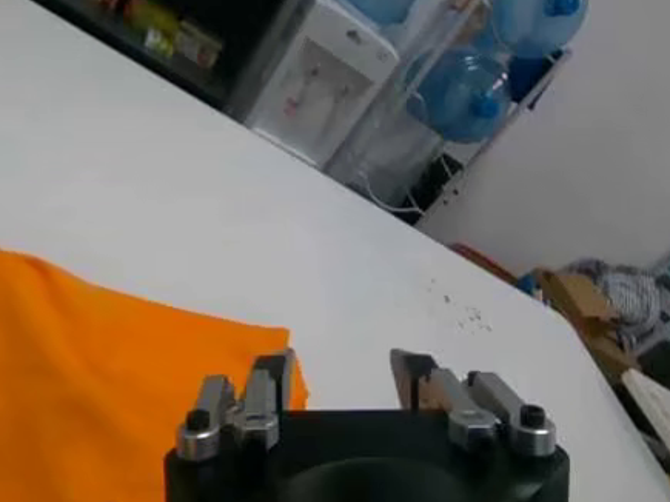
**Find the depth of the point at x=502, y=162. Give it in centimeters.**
211.9 centimeters

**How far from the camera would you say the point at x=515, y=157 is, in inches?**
83.2 inches

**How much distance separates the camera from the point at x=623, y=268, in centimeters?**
246.0 centimeters

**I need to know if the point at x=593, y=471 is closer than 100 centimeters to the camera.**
yes

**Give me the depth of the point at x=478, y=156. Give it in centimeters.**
170.4 centimeters

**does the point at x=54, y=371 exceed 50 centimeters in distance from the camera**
no

